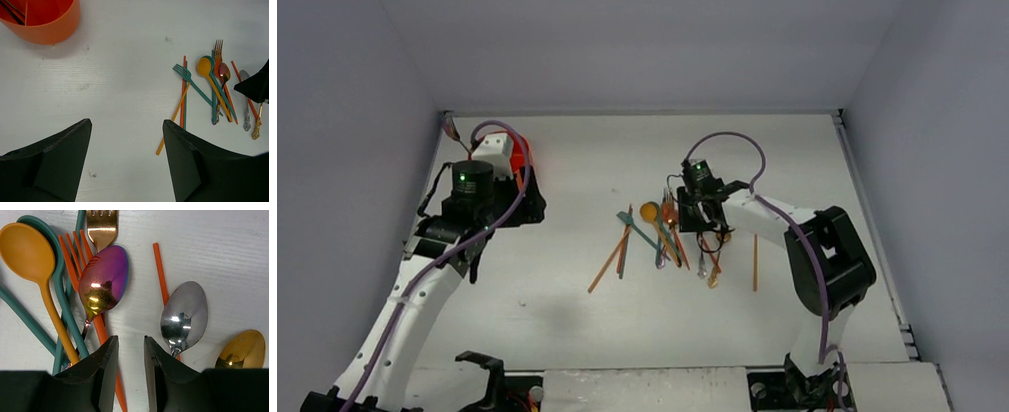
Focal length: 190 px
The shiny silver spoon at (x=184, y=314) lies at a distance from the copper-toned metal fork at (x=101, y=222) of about 9.2 cm.
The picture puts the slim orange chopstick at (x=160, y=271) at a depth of 14.6 cm.
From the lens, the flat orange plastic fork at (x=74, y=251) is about 14.5 cm away.
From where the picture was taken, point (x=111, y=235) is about 14.1 cm away.
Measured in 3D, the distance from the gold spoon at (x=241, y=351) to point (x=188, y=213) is 11.1 cm.
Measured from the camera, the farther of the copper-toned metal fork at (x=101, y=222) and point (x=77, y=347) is point (x=77, y=347).
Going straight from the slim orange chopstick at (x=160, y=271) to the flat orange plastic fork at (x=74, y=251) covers 6.7 cm.
